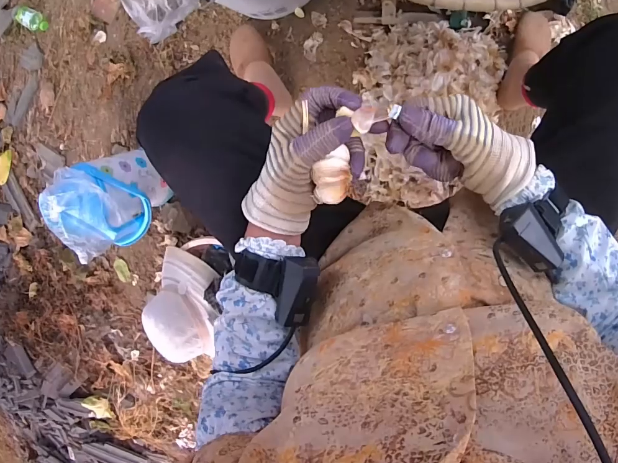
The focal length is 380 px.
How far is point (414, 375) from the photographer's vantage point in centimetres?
24.4

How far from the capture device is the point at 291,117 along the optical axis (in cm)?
34.8

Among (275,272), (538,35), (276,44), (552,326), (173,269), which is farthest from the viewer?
(173,269)

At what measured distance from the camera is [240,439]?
0.930 feet

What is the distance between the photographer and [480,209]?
1.225ft

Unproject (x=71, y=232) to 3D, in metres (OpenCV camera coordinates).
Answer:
(-0.499, 0.017, 0.688)

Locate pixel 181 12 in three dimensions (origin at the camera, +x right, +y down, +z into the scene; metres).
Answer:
(-0.340, -0.527, 0.805)

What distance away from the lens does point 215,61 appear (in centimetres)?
59.6

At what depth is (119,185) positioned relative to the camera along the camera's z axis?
0.77m

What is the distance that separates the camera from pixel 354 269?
1.220 feet

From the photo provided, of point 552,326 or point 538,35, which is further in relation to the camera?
point 538,35

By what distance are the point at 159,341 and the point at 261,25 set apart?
801mm

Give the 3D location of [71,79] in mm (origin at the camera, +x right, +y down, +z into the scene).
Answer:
(-802, -458, 1006)

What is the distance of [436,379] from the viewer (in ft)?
0.77

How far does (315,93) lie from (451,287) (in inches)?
8.27

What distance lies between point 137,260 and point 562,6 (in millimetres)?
1228

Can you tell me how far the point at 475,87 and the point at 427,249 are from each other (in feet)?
1.72

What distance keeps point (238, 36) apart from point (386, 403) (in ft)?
2.77

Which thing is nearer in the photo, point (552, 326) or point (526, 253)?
point (552, 326)

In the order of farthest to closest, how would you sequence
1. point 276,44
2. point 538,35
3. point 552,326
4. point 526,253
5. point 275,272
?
1. point 276,44
2. point 538,35
3. point 275,272
4. point 526,253
5. point 552,326

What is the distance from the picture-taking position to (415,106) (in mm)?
314

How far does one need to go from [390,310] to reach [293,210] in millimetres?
137

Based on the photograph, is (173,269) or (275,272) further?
(173,269)
